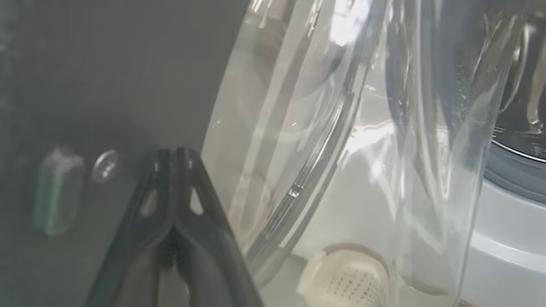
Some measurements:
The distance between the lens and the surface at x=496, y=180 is 51.7 cm.
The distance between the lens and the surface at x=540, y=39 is 70.3 cm.
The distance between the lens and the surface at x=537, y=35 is 70.0 cm.
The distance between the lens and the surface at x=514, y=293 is 55.7 cm.
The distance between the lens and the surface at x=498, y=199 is 52.6 cm.
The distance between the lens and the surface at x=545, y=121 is 76.4 cm.
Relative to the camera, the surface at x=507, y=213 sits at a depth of 53.1 cm.
